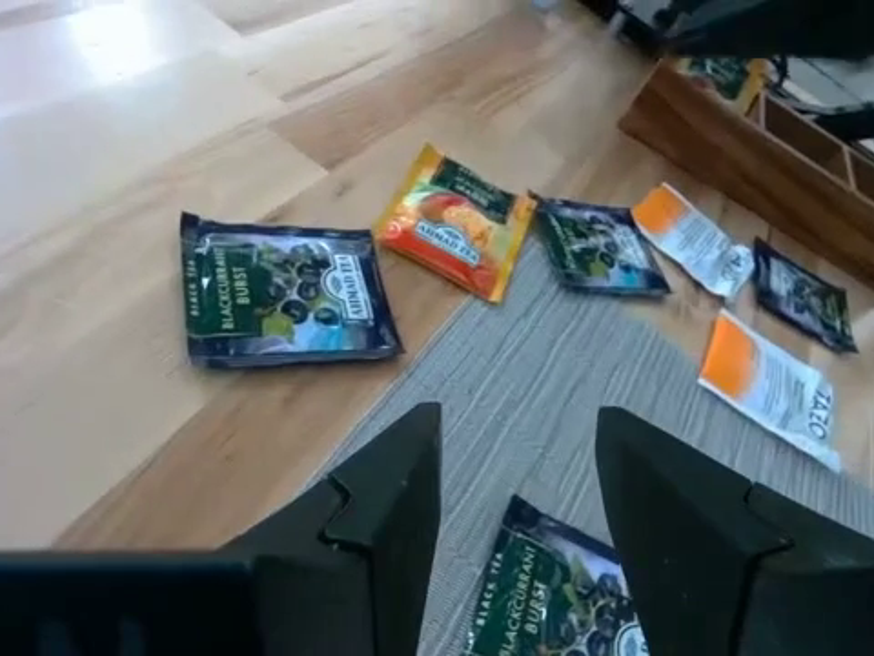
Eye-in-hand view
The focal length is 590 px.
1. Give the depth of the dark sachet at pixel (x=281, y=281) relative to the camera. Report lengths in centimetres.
22.1 cm
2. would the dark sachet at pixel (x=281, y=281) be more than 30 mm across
yes
